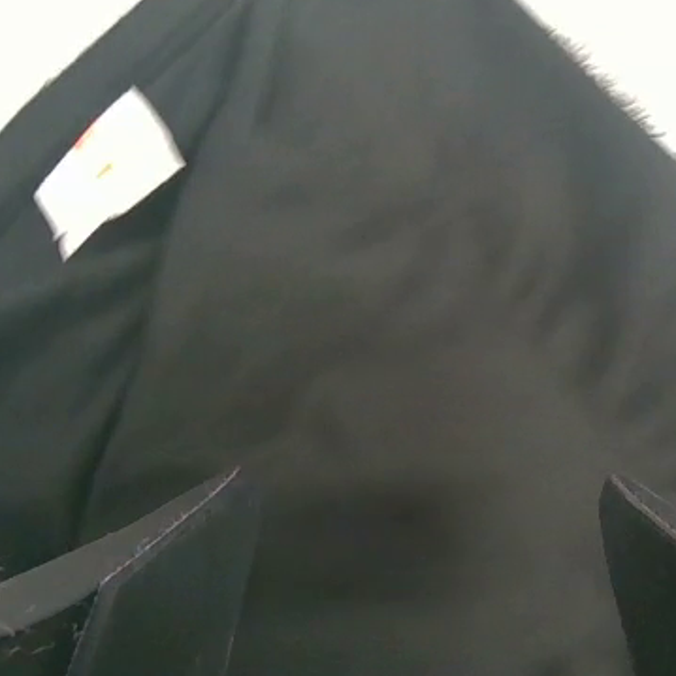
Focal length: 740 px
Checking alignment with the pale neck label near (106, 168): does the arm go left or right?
left
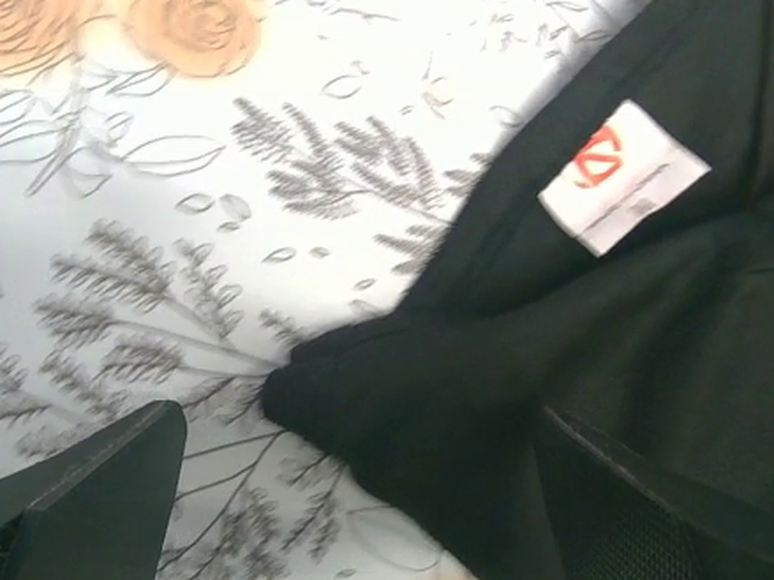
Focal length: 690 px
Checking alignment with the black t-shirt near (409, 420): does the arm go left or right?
right
